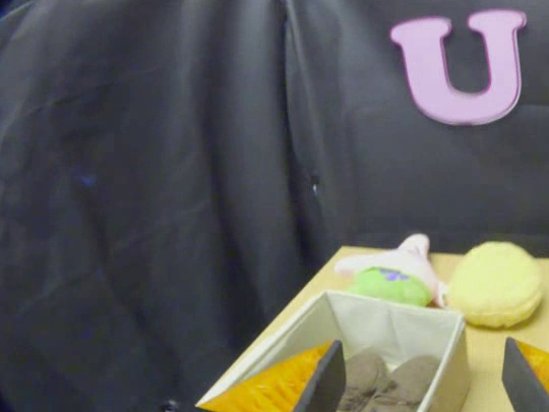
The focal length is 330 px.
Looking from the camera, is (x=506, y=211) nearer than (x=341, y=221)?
Yes

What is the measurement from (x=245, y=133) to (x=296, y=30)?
346 millimetres

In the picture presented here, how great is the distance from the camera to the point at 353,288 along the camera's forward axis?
0.557 m

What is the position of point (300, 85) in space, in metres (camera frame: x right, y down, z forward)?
(0.044, -0.366, 0.861)

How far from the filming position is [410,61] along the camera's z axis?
690 millimetres

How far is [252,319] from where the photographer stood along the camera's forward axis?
0.955 metres

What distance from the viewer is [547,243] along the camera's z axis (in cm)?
60.9

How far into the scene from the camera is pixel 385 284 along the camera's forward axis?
50.8 cm

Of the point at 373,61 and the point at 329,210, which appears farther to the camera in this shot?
the point at 329,210

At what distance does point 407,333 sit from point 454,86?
0.623 metres

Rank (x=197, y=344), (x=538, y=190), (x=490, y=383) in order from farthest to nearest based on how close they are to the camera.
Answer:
1. (x=197, y=344)
2. (x=538, y=190)
3. (x=490, y=383)

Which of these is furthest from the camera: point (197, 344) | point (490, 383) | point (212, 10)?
point (197, 344)

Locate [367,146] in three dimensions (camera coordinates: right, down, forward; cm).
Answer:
(23.8, -18.0, 84.6)

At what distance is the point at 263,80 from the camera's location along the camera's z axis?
0.829m

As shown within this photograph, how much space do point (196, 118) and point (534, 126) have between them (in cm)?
78.0

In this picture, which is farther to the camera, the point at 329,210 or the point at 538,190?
the point at 329,210

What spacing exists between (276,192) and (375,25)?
1.840 feet

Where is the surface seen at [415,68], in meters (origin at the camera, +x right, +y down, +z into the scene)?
(0.301, -0.385, 0.689)

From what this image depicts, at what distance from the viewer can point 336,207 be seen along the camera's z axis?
0.925 meters

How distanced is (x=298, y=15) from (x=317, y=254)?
806 millimetres

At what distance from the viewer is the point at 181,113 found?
75.4 cm

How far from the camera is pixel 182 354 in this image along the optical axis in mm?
812

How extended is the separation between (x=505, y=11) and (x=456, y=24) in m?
0.120
